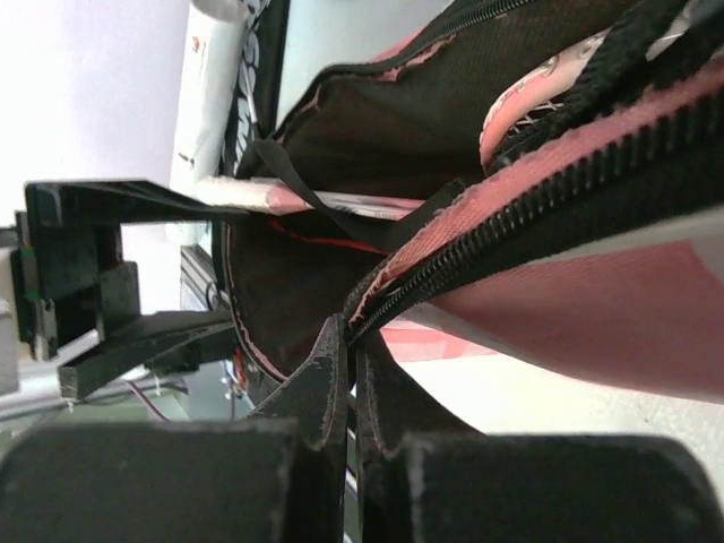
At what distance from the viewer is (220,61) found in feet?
1.905

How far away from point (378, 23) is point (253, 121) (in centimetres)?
23.9

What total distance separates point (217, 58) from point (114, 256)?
13.96 inches

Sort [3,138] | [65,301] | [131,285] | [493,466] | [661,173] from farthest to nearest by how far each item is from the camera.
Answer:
[3,138] > [131,285] > [65,301] > [661,173] > [493,466]

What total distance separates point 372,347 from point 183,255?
3.045 feet

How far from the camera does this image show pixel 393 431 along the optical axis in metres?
0.070

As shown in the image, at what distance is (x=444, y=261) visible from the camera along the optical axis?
0.314 feet

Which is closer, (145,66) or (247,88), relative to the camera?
(247,88)

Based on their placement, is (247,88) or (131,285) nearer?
(131,285)

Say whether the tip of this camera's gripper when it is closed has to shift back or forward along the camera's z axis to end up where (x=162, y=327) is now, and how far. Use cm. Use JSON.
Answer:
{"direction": "forward", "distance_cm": 16.1}

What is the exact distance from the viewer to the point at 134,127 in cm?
84.3

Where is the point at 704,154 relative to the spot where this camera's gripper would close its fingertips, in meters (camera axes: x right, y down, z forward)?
(0.048, -0.032, -0.086)

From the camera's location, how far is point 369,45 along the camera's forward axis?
435 millimetres

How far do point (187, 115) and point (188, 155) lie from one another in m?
0.058

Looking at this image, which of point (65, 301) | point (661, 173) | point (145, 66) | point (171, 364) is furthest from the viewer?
point (145, 66)

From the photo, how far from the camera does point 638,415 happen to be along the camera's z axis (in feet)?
0.885

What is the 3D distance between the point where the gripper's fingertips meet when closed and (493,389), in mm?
237

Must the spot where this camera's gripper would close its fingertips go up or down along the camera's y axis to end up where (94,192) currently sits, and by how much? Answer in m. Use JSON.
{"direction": "up", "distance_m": 0.059}

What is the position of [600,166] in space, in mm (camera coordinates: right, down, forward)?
(35, -16, 73)

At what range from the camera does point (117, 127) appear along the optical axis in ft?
2.717

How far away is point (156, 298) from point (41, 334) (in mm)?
779

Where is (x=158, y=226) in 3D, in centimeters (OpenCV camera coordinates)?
(-39.4, -8.6, 93.9)

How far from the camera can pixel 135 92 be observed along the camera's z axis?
0.825 metres

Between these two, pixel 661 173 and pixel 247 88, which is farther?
pixel 247 88

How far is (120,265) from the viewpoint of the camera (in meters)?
0.320

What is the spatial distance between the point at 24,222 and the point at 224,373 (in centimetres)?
61.6

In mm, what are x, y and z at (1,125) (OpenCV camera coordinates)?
(-553, -225, 736)
